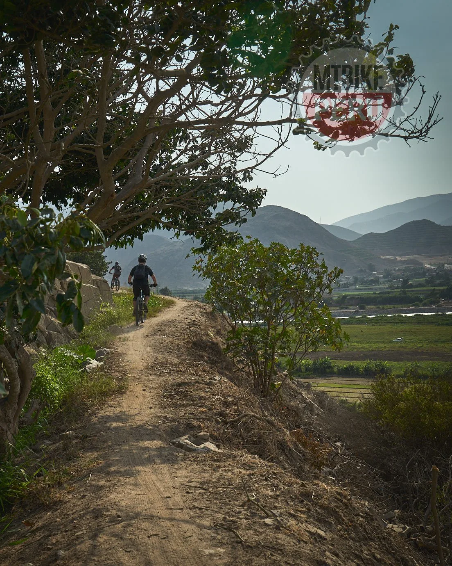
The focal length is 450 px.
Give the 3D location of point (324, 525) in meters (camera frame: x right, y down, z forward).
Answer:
(0.82, 2.02, 3.72)

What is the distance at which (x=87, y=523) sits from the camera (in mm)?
3340

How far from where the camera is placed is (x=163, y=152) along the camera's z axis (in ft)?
29.9

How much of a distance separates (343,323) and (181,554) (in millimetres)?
52508

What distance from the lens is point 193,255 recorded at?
364 inches

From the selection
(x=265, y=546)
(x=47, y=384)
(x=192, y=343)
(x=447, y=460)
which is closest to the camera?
(x=265, y=546)

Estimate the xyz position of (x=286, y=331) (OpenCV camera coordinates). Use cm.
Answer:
(107, 86, 789)

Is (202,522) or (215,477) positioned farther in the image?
(215,477)

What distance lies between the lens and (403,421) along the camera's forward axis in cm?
973

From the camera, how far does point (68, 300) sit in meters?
2.28

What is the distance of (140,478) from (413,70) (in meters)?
6.11

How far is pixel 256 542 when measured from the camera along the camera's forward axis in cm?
308

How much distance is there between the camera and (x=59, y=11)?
4410mm

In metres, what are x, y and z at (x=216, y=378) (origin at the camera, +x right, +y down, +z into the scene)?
(-0.16, 1.68, 7.86)

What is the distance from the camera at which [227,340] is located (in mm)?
8102

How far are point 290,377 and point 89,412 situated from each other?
3.77 metres

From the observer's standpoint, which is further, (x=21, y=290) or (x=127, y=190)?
(x=127, y=190)

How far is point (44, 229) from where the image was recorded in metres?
2.30

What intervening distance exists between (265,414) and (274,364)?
1.33 meters

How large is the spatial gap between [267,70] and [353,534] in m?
4.98

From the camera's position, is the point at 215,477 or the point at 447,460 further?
the point at 447,460

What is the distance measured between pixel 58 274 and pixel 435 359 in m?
33.5

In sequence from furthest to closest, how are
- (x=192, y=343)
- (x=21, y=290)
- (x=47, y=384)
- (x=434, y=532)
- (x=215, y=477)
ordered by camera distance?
(x=192, y=343) → (x=47, y=384) → (x=434, y=532) → (x=215, y=477) → (x=21, y=290)
